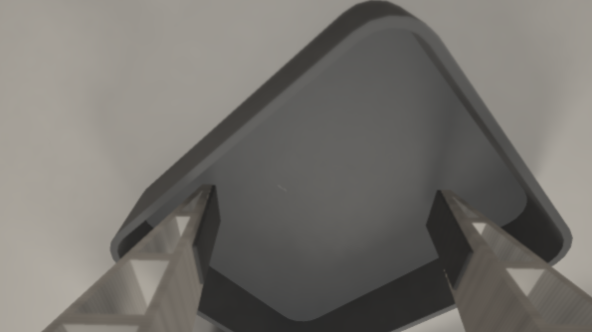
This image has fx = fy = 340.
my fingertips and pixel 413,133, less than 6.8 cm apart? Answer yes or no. yes
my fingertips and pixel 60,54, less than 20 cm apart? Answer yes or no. yes
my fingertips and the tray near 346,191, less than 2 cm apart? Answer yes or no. yes
